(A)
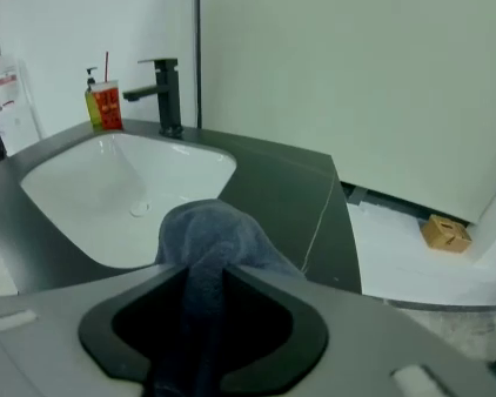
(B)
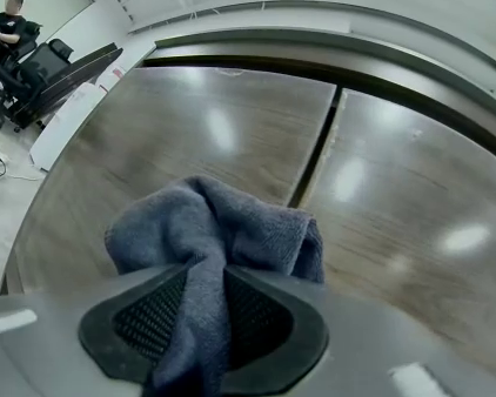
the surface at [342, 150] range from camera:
13 cm
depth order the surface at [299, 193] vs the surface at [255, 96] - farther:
the surface at [255, 96]
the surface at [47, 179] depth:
19 cm
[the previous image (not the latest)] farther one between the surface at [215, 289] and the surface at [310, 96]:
the surface at [310, 96]
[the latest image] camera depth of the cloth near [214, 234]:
11 cm
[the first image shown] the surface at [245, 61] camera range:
50 cm
